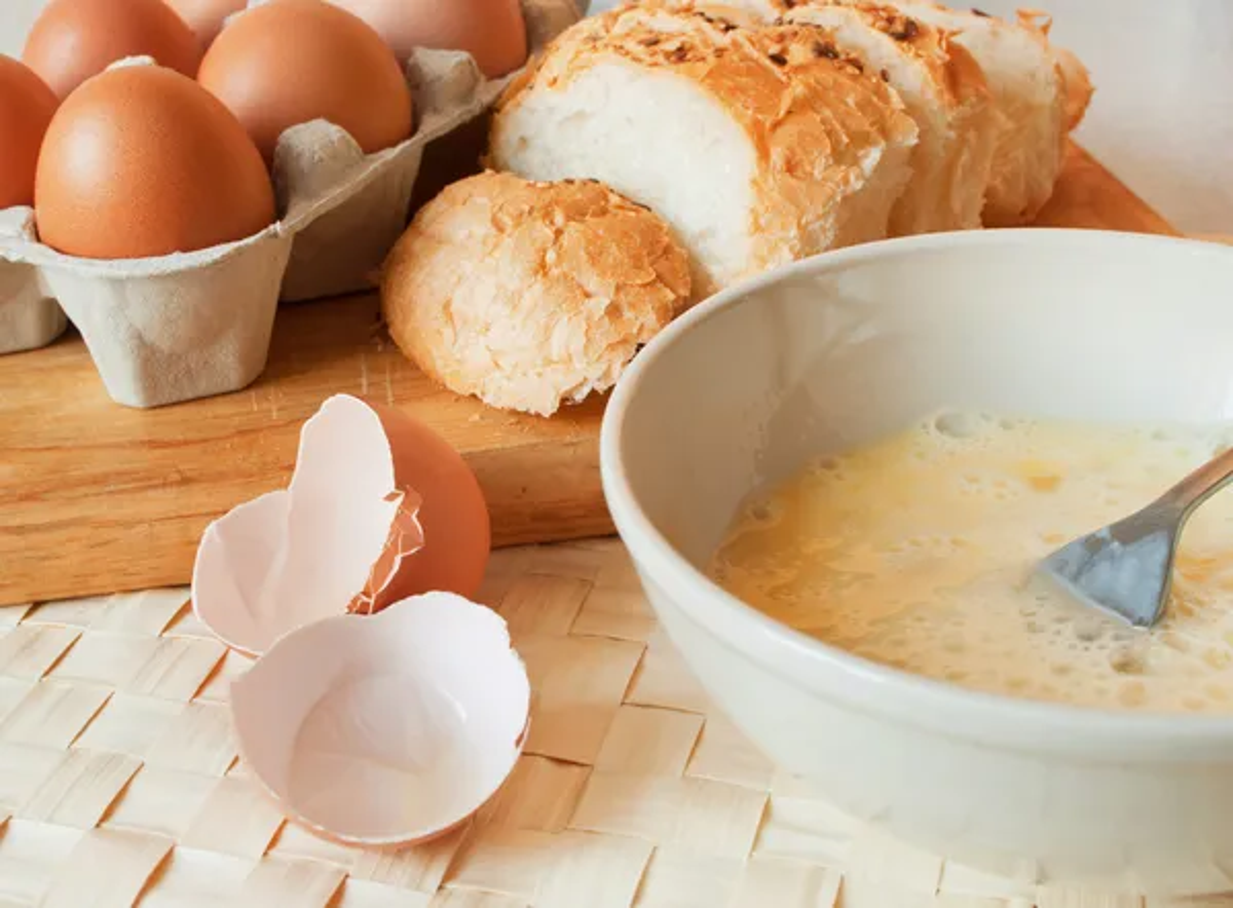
straight-line distance the surface at (724, 434) to the cracked egg shell @ (385, 720) = 3 inches
distance from the surface at (995, 344) to the brown egg @ (146, 169) = 6 inches
sensor-to-surface at (724, 434) distance = 14 inches
